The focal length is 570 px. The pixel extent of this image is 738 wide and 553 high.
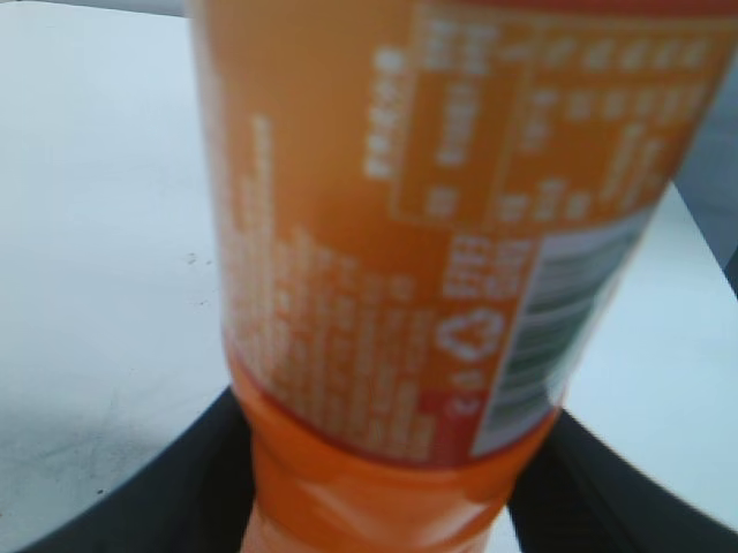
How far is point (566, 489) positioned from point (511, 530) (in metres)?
0.100

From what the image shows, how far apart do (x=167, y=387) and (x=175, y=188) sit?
12.6 centimetres

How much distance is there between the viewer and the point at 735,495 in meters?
0.189

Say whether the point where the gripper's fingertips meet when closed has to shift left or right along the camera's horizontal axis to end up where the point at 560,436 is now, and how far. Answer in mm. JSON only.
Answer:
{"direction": "right", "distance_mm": 28}

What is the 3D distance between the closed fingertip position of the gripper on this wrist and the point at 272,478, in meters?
0.028

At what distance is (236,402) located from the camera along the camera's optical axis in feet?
0.350

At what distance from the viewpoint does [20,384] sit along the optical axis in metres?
0.198

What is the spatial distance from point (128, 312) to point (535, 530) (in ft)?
0.590

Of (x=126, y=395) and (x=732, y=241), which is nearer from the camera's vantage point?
(x=126, y=395)

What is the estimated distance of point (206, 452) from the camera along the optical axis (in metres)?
0.090

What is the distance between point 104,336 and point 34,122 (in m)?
0.183

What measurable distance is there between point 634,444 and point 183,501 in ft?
0.571

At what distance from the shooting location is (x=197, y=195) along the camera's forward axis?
11.41 inches

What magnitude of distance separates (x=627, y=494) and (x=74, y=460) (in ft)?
0.543

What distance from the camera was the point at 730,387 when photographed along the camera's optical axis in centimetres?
22.4

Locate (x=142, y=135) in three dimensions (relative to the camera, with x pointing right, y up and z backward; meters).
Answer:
(-0.131, 0.071, -0.330)

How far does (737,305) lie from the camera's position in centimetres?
26.1

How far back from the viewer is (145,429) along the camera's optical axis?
0.189m

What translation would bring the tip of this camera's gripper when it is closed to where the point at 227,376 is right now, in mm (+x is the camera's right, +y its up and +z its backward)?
(-54, -8, -88)

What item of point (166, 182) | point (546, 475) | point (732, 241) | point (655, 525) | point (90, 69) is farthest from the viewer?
point (732, 241)

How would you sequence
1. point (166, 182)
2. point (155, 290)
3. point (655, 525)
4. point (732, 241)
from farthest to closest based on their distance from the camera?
point (732, 241), point (166, 182), point (155, 290), point (655, 525)

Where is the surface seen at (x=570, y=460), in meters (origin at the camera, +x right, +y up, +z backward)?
(0.030, -0.031, -0.086)

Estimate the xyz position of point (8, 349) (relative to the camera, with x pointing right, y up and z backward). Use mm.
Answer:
(-132, -34, -209)

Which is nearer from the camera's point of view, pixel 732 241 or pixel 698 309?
pixel 698 309

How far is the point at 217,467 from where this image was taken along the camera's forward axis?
90 mm

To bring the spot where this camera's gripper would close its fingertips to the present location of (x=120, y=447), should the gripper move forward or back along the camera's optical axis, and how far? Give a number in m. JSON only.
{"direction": "forward", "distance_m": 0.064}

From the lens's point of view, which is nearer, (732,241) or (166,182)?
(166,182)
